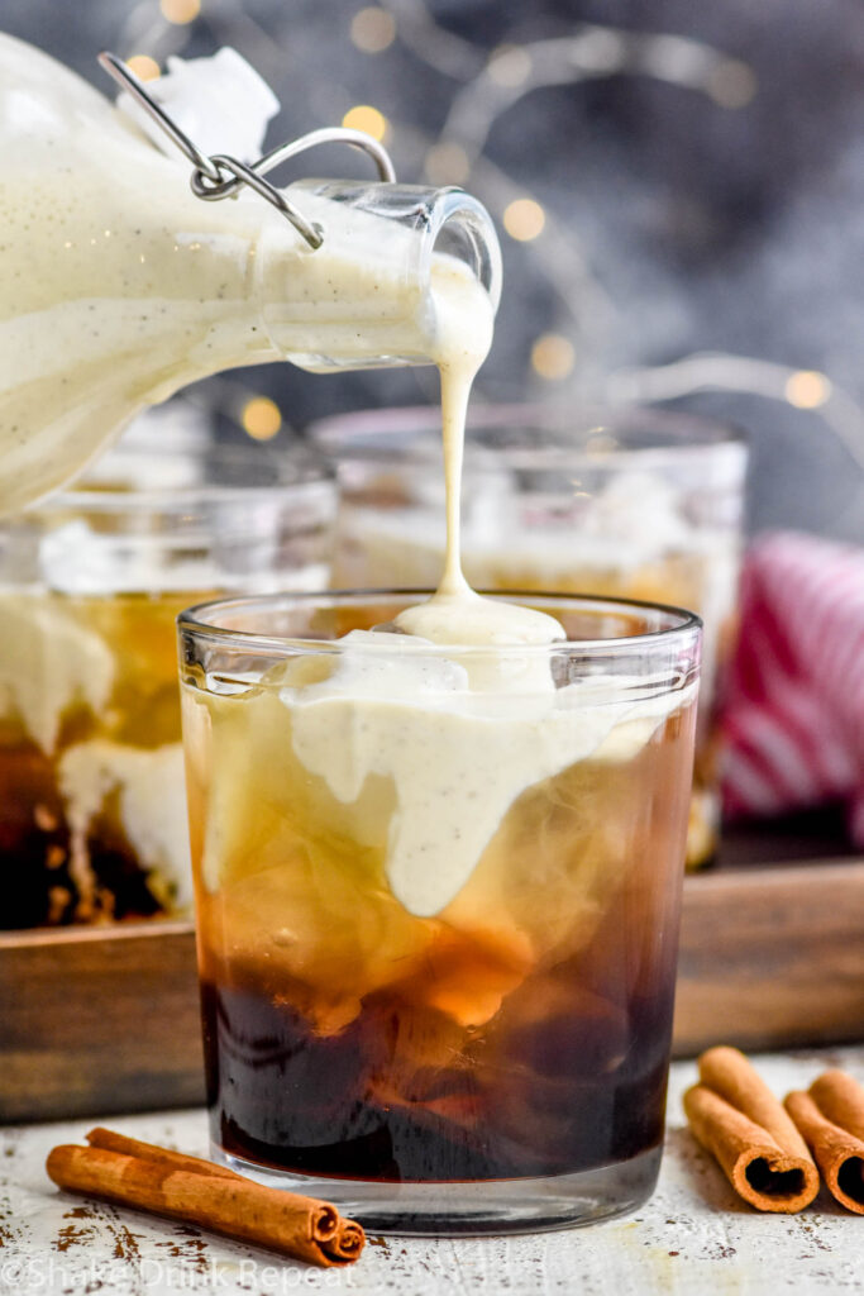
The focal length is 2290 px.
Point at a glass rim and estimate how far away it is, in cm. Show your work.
Location: (433, 649)
Edges: (176, 623), (701, 623)
Size in the image = 701 - 176 = 525 px
True size: about 8.6 cm
Depth = focal length * true size / size in the image = 2290 * 8.6 / 525 = 37.5 cm
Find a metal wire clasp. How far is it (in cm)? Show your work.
Location: (238, 172)
Edges: (99, 58), (391, 180)
Size in the image = sqrt((391 - 99)^2 + (180 - 58)^2) = 316 px
True size: about 5.2 cm
Depth = focal length * true size / size in the image = 2290 * 5.2 / 316 = 37.7 cm
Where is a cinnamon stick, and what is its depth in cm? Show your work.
Location: (206, 1197)
Edges: (51, 1153), (362, 1244)
Size in the image = sqrt((362 - 51)^2 + (1244 - 1153)^2) = 324 px
True size: about 5.3 cm
Depth = focal length * true size / size in the image = 2290 * 5.3 / 324 = 37.5 cm
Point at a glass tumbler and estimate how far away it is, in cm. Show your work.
Location: (438, 903)
Edges: (413, 596), (464, 1229)
Size in the image = sqrt((464 - 413)^2 + (1229 - 596)^2) = 635 px
True size: about 10.2 cm
Depth = focal length * true size / size in the image = 2290 * 10.2 / 635 = 36.8 cm
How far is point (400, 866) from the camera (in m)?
0.362
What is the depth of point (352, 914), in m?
0.367
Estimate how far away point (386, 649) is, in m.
0.362
